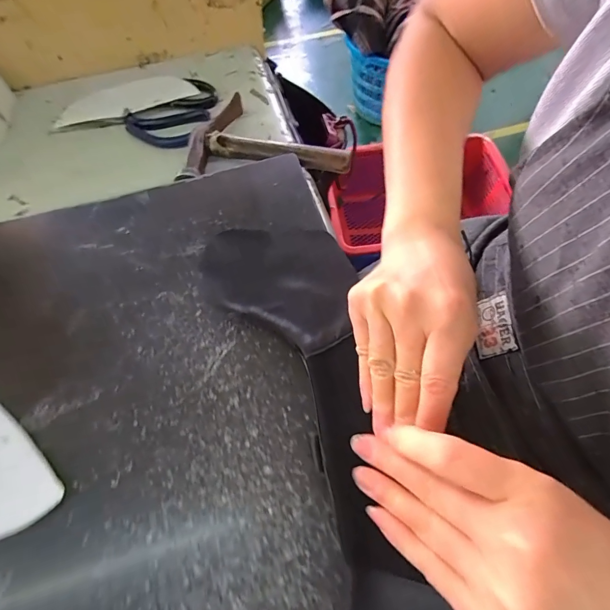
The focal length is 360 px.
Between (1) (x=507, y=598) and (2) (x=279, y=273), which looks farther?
(2) (x=279, y=273)

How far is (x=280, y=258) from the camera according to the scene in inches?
10.86

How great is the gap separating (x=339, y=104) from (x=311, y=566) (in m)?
2.000

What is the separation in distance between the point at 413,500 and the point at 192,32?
0.585 meters

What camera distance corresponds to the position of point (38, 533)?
0.199 m

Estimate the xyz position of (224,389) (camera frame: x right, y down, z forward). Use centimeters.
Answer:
(-5.3, 5.6, 23.7)

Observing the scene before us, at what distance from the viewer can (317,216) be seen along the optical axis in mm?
306

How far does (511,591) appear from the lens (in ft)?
0.442

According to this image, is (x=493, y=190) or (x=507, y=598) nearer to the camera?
(x=507, y=598)

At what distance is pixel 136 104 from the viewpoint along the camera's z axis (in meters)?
0.423

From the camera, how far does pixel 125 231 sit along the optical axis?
0.308 meters

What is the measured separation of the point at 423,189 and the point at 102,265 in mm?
254

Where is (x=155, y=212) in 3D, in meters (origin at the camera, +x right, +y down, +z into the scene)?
(-0.132, -0.082, 0.316)

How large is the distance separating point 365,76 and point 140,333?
1.562 metres

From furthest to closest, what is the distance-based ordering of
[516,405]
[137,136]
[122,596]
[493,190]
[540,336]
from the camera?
1. [493,190]
2. [137,136]
3. [516,405]
4. [540,336]
5. [122,596]

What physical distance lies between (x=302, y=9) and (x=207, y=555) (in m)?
2.796

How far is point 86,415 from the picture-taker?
0.233 m

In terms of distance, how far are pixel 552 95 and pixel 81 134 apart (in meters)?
0.463

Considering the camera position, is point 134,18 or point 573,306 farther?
point 134,18

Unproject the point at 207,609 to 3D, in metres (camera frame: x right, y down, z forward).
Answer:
(-0.050, 0.155, 0.182)

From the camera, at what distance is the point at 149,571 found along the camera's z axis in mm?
192

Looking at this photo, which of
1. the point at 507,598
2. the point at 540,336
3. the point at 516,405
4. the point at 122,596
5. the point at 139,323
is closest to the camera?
the point at 507,598

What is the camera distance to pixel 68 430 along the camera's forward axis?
0.230 metres
